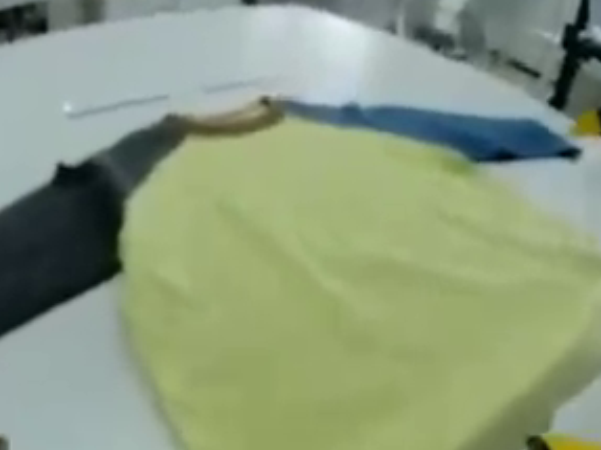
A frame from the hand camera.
From this vantage point, how far off is pixel 570,308?
[A] 0.128 m
[B] 0.061 m
[C] 0.267 m
[D] 0.029 m
[C]

Using depth, how far is pixel 570,308 from pixel 543,248?
[A] 0.160 m
[B] 0.068 m
[C] 0.105 m
[B]

What is the distance between the camera and pixel 543,248?
[A] 0.695 m
[B] 0.323 m
[B]

